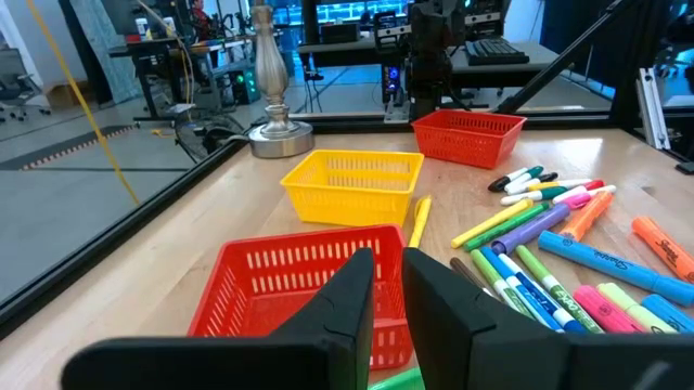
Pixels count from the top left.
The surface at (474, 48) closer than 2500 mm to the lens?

yes

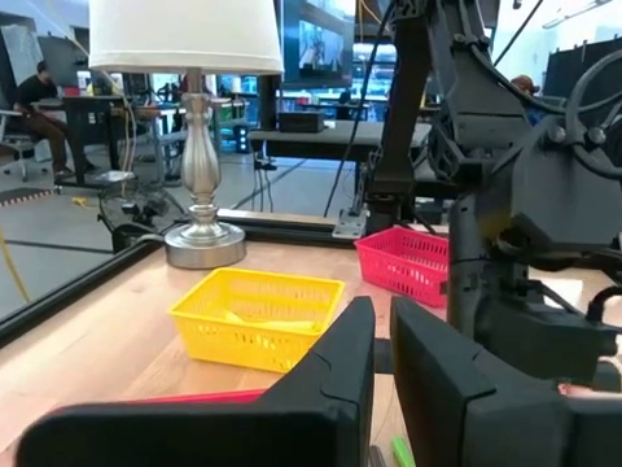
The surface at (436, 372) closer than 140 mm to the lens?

yes

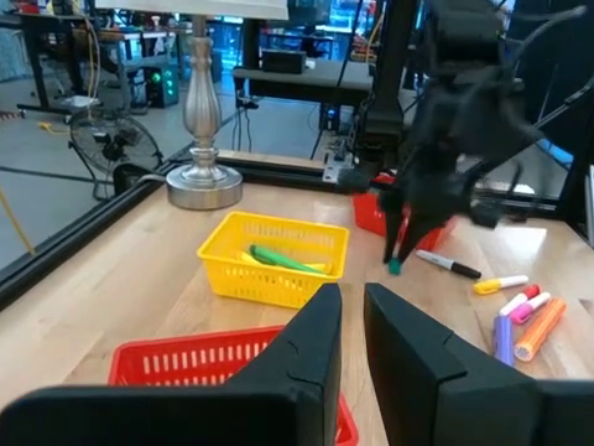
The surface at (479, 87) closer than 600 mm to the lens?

yes

